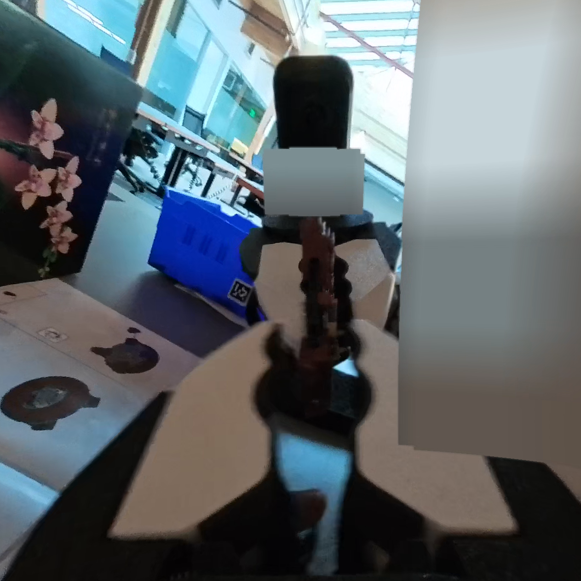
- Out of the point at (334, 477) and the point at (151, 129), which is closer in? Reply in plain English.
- The point at (334, 477).
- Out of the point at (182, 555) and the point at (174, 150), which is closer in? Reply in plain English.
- The point at (182, 555).
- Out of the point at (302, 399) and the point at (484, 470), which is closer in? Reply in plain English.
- The point at (484, 470).
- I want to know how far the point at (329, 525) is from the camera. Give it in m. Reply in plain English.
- Roughly 0.241 metres.
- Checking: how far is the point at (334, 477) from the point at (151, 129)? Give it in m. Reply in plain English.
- approx 3.585 metres
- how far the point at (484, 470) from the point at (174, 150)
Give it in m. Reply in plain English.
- I'd say 4.340 metres.
